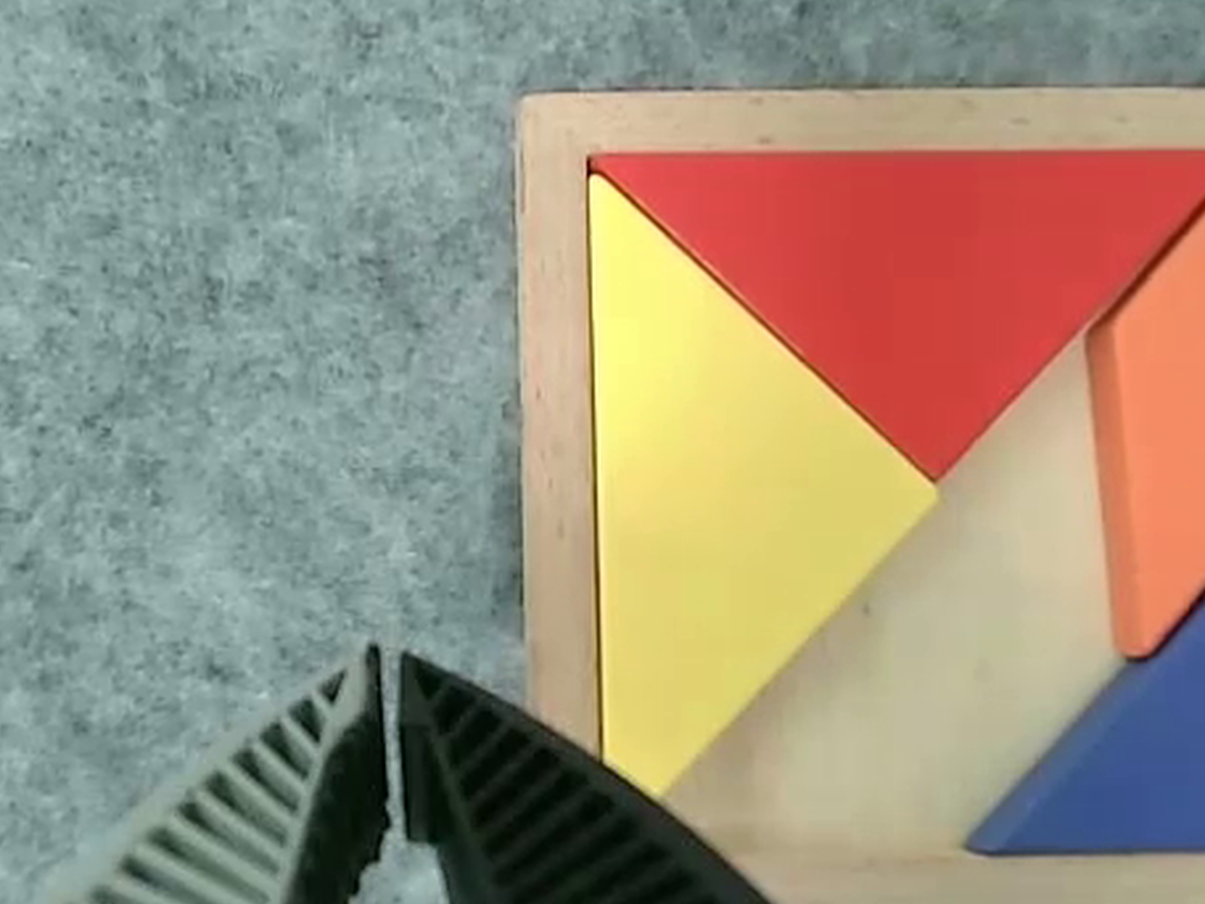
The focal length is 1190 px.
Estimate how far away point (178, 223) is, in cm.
18.2
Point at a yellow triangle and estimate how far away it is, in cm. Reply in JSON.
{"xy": [751, 498], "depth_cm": 16.9}
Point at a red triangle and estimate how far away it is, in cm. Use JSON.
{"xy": [926, 278], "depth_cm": 17.2}
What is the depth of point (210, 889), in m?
0.09
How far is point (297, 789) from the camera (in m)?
0.10
